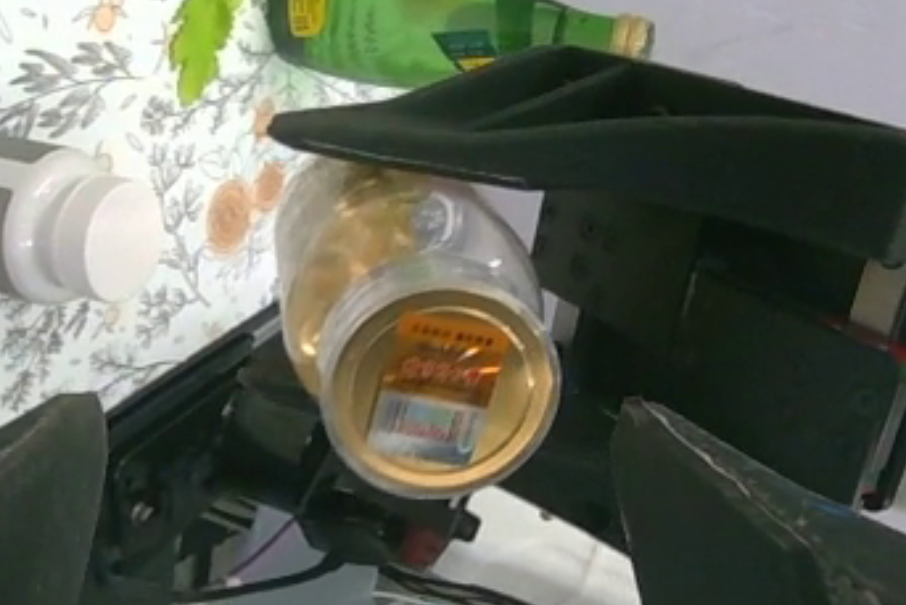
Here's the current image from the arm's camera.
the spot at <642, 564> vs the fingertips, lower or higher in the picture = lower
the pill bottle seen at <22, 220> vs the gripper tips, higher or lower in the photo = higher
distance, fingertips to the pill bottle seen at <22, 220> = 19.0 cm
